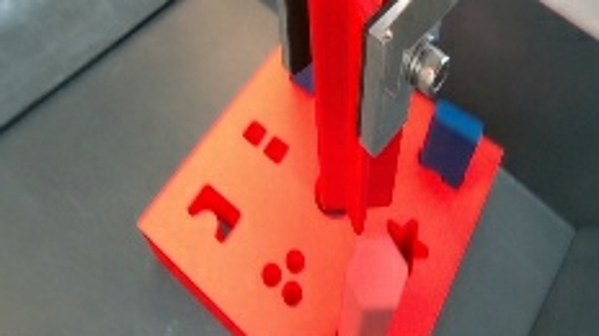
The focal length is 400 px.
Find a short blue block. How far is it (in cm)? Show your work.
Pixel: (453, 135)
Endpoints: (427, 134), (470, 152)
Size in the image = sqrt((470 - 427)^2 + (152 - 134)^2) = 47 px
True size: about 3.6 cm
Depth = focal length * true size / size in the image = 400 * 3.6 / 47 = 30.6 cm
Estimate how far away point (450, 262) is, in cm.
32.1
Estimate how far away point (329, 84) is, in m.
0.149
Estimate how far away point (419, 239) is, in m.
0.330
